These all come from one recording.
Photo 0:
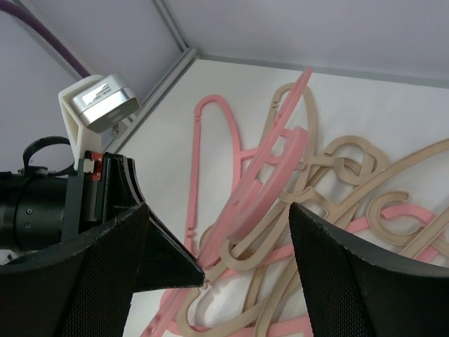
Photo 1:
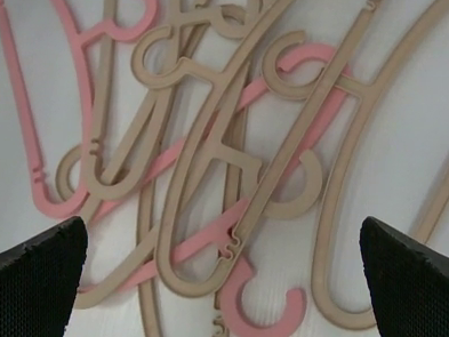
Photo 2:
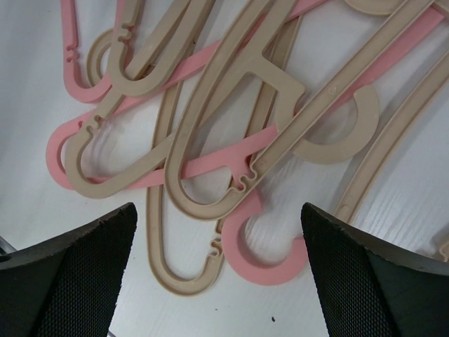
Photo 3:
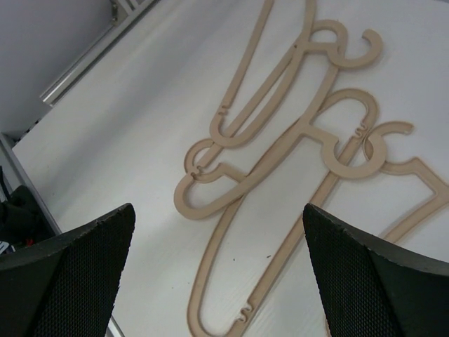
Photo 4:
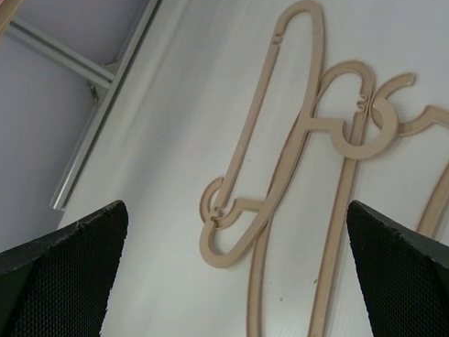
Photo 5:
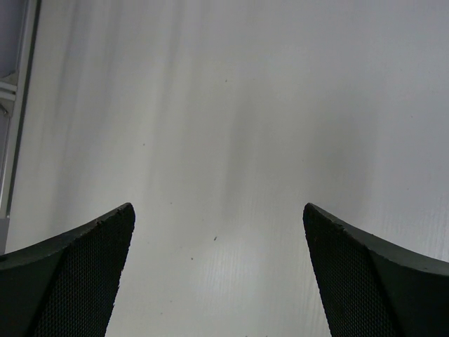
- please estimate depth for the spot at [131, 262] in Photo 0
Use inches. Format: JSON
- {"answer_in": 4.7}
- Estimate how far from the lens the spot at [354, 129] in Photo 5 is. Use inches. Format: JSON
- {"answer_in": 11.0}
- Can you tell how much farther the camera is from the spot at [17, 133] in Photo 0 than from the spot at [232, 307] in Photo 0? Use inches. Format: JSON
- {"answer_in": 6.9}
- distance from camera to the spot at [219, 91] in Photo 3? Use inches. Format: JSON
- {"answer_in": 19.7}
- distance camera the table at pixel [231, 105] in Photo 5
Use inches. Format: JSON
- {"answer_in": 14.2}
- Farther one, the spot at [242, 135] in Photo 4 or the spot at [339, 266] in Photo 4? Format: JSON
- {"answer": "spot at [242, 135] in Photo 4"}
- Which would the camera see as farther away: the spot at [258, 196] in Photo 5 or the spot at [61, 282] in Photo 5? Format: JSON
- {"answer": "spot at [258, 196] in Photo 5"}
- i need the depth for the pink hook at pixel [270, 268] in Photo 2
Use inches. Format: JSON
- {"answer_in": 9.6}
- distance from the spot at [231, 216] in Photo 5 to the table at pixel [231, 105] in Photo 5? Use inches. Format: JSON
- {"answer_in": 5.6}
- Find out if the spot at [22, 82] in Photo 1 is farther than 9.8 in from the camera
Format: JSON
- {"answer": true}
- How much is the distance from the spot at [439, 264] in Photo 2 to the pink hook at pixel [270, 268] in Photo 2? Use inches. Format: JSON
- {"answer_in": 7.2}
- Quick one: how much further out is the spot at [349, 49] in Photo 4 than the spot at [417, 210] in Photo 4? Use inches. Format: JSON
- {"answer_in": 4.7}
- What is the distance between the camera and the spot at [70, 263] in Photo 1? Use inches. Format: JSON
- {"answer_in": 5.3}
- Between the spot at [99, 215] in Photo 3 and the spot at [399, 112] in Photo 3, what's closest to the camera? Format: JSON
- {"answer": "spot at [399, 112] in Photo 3"}
